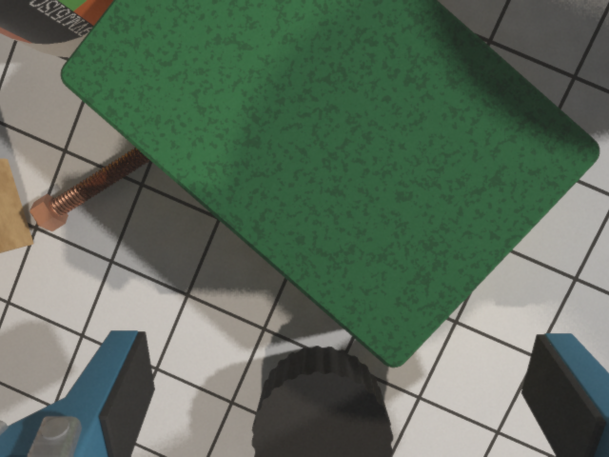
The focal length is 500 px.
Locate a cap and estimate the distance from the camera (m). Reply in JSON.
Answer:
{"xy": [322, 408], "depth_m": 0.136}

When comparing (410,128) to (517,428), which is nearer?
(410,128)

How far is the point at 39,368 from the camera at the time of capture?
0.160m

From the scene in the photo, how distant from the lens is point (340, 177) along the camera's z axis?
0.113 metres

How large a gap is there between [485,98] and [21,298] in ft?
0.490

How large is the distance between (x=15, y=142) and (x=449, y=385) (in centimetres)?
15.7

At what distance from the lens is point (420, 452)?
0.159 metres

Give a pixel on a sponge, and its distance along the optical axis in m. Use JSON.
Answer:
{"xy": [340, 144], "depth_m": 0.112}

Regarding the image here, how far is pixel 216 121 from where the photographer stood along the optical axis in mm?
112

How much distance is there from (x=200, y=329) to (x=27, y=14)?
9.9 cm

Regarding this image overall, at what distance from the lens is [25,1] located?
0.357ft

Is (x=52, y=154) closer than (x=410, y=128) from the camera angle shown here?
No

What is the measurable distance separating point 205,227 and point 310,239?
0.170ft

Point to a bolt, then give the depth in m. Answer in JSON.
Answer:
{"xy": [65, 203], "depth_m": 0.148}

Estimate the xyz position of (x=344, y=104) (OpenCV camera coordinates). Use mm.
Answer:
(9, -28, 111)

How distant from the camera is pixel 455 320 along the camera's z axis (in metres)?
0.155

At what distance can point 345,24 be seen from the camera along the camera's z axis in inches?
4.32

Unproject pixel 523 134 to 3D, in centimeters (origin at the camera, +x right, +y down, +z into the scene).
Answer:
(4.8, -2.1, 11.1)

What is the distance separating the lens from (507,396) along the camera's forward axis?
15.7cm
